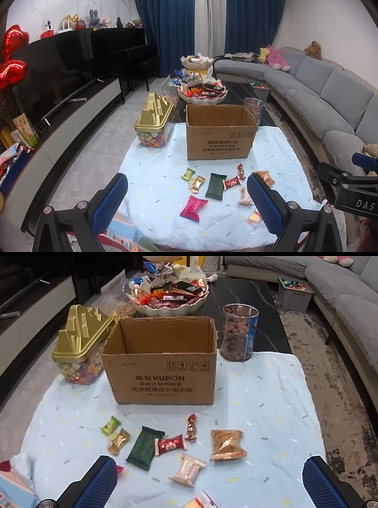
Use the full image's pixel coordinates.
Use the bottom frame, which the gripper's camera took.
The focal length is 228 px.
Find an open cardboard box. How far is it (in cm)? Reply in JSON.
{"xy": [163, 371], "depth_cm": 44.6}
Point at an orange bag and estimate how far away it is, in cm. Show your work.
Pixel: (227, 444)
Edges: (212, 445), (241, 444)
Apparent size = √((241 - 212)² + (445 - 444)²) = 29 px
Actual size ≈ 5.6 cm
Depth = focal length × actual size / apparent size = 228 × 5.6 / 29 = 44.0 cm
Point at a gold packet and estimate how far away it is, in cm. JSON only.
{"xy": [119, 442], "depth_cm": 44.2}
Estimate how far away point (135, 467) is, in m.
0.412
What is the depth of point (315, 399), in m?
1.088
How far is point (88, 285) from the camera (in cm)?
191.1
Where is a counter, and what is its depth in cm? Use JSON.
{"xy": [281, 394], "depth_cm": 55.8}
